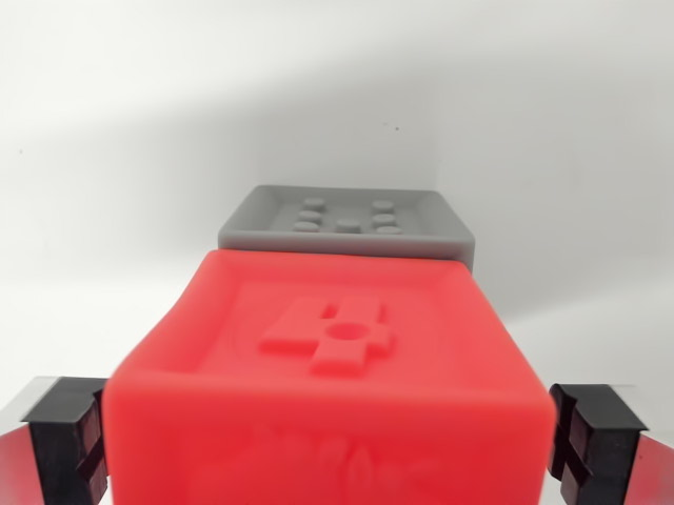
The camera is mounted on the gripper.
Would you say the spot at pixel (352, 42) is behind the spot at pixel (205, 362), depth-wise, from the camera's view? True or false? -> True
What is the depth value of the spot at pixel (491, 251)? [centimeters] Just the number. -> 16.8
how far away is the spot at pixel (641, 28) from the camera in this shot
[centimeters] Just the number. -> 14.8
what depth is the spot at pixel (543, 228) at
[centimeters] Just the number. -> 16.5
